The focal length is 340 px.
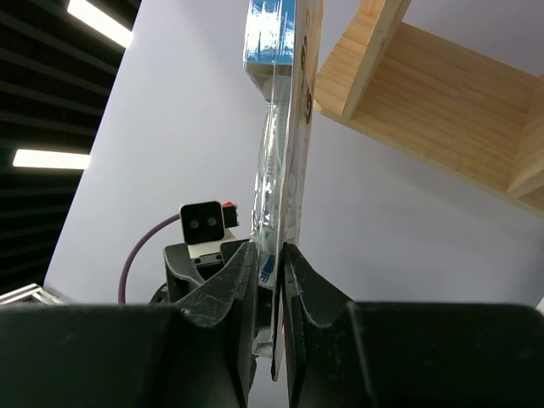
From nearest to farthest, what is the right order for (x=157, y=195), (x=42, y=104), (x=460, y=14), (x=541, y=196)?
1. (x=541, y=196)
2. (x=460, y=14)
3. (x=157, y=195)
4. (x=42, y=104)

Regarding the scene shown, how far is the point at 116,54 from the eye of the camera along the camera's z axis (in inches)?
88.46

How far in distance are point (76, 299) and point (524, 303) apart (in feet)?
3.12

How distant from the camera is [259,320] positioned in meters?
0.12

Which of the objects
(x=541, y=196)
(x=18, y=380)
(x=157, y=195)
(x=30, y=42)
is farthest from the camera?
(x=30, y=42)

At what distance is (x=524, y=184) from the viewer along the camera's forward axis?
1.185 ft

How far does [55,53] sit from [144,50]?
154.2cm

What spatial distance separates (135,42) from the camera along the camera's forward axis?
702mm

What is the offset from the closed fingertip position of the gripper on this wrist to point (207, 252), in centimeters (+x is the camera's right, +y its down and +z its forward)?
(-5.8, 2.9, 17.6)

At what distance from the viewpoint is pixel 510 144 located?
41.0cm

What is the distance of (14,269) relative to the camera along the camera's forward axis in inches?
89.16

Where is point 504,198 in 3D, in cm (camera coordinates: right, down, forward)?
(27.7, -0.5, 39.2)

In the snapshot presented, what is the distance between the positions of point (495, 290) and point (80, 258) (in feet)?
2.89

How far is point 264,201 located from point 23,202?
257.3cm

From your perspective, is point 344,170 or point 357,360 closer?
point 357,360

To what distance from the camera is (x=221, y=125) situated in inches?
26.77

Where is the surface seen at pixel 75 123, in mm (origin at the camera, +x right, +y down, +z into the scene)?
(-1291, -524, 2195)

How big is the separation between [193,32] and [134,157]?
0.948 ft

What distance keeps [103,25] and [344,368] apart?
244.4 cm

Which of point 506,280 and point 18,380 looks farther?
point 506,280

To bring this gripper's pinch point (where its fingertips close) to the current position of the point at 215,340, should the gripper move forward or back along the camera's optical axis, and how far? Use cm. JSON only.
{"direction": "back", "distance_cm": 9.6}

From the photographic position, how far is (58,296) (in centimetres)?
81.1

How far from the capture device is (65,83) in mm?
1970

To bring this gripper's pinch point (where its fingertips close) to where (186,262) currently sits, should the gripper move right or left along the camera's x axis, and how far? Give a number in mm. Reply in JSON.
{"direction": "left", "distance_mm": 66}

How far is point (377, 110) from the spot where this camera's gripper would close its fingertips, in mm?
333

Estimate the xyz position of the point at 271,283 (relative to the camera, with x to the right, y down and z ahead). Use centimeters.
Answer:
(0.0, 3.0, 12.6)

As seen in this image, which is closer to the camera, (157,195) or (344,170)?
(344,170)
